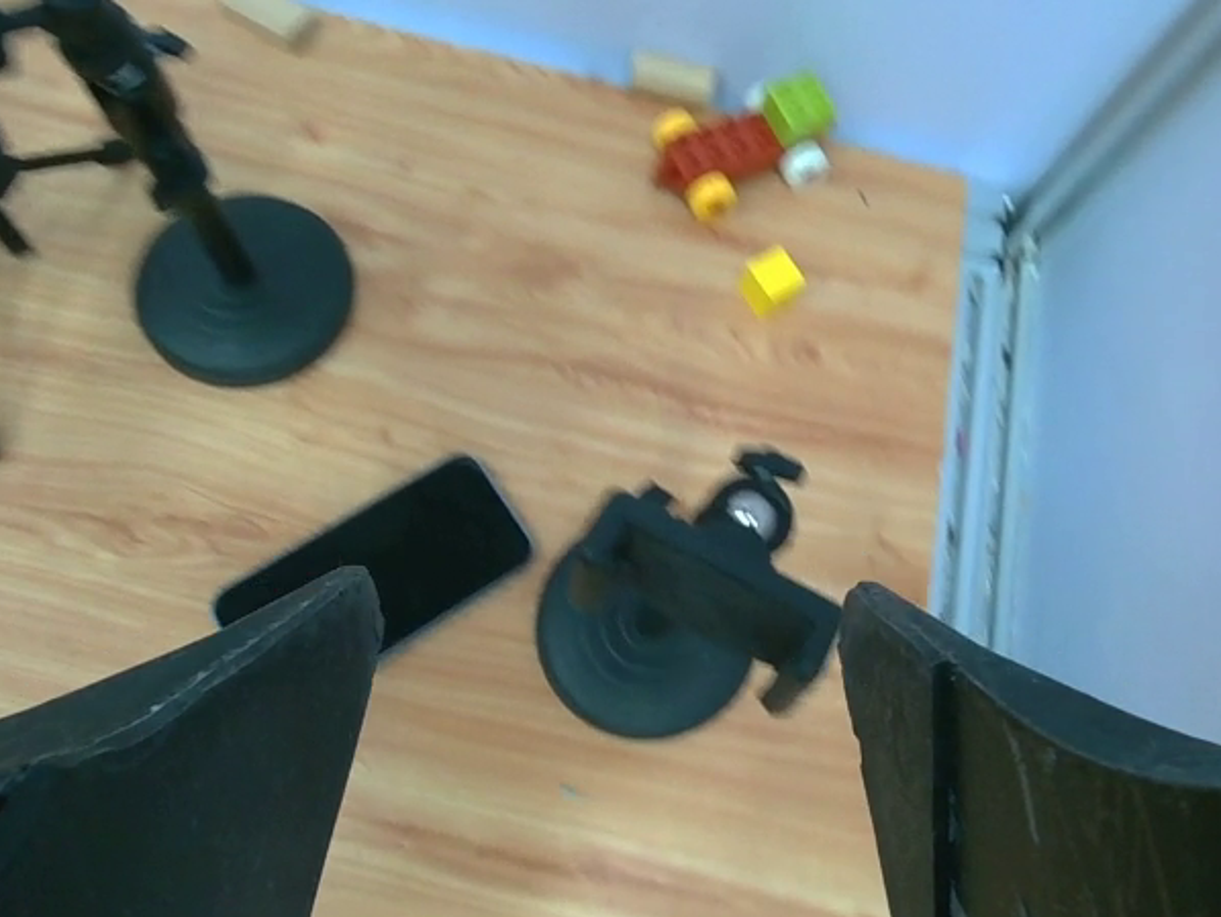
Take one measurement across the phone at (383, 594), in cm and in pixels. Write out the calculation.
Real size: about 6.8 cm
Endpoints: (341, 522), (409, 638)
Apparent size = sqrt((409 - 341)^2 + (638 - 522)^2) = 134 px
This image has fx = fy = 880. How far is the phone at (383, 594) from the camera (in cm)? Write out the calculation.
Depth = focal length * real size / apparent size = 880 * 6.8 / 134 = 44.7 cm
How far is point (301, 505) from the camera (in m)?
0.443
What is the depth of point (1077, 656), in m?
0.432
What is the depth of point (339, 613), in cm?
12.9
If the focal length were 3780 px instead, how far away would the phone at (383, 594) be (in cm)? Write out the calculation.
Depth = focal length * real size / apparent size = 3780 * 6.8 / 134 = 191.8 cm
